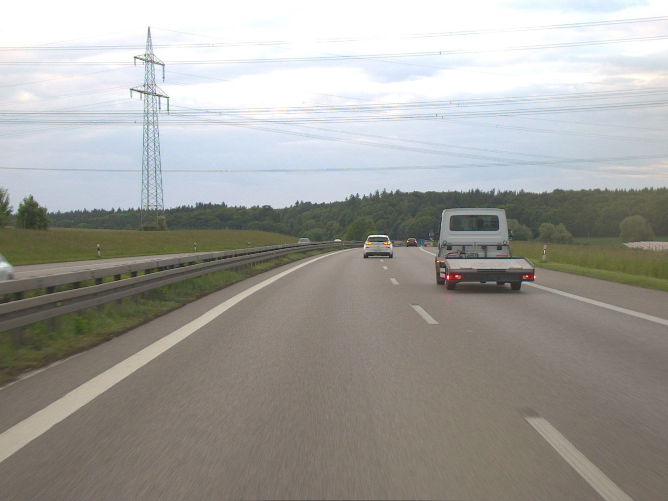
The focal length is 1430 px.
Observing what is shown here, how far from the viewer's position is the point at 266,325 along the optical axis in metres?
23.4

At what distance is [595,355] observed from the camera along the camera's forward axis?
1780cm

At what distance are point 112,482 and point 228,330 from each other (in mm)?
13324

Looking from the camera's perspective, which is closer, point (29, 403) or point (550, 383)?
point (29, 403)

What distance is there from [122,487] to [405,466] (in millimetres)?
1932

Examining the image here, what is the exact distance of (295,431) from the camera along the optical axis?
11.0 metres

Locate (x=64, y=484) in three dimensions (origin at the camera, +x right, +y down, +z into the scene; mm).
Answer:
(-1643, 1414, 8727)

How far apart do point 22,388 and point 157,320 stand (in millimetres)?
10117

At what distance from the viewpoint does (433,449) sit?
10.2m

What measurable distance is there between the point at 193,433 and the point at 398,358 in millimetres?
6665

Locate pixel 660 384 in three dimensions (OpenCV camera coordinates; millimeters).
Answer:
(3314, 1350, 14523)

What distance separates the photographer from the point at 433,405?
12712 millimetres

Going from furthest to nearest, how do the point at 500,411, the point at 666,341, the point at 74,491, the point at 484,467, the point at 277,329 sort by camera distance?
the point at 277,329 > the point at 666,341 > the point at 500,411 > the point at 484,467 > the point at 74,491

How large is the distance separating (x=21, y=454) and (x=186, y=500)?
2048 mm

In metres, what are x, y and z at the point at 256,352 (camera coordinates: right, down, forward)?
(-0.98, 1.29, 18.27)

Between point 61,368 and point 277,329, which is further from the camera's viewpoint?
point 277,329

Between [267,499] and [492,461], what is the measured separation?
79.3 inches

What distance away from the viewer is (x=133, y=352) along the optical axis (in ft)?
59.4

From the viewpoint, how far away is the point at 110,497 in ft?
27.1

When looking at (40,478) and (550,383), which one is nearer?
(40,478)

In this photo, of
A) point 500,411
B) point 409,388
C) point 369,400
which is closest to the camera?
point 500,411

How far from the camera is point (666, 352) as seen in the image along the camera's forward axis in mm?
18401

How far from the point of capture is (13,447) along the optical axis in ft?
33.2
